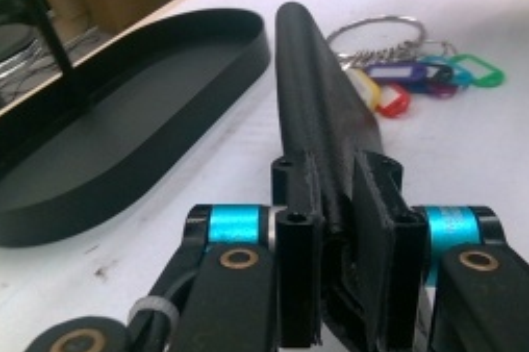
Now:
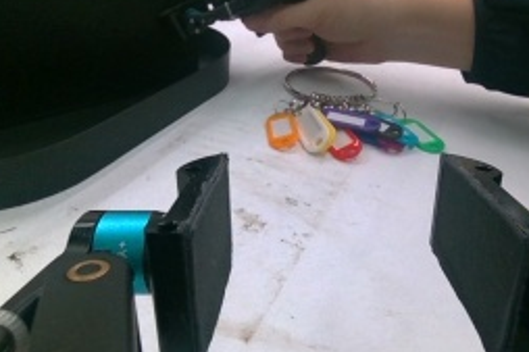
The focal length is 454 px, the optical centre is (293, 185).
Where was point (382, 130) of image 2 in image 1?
[430, 75]
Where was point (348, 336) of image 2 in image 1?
hidden
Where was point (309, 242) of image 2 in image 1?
hidden
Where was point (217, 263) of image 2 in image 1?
on the gripper
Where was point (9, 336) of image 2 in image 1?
on the gripper
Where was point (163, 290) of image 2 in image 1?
on the gripper
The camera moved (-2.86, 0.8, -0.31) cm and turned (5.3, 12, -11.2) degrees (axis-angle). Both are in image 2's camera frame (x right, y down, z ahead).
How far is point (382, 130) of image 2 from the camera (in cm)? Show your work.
Same point in image 1: (430, 75)
Lens distortion: small
With the camera's turn undone = (430, 75) rotated by (-5.3, -12, 11.2) degrees = (344, 140)
Shift in x = 344 - 382 = -38 px
Pixels from centre = 344 - 293 = 51 px
Depth = (focal length * move right - pixels from centre * move ahead) / shift = (454 * (-2.86) - 51 * (-0.31)) / (-38) = (-1298.44 - (-15.81)) / (-38) = -1282.63 / (-38) = 33.8 cm
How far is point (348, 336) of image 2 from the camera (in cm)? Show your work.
Same point in image 1: hidden, so can't triangulate
Estimated depth ~ 19.8 cm
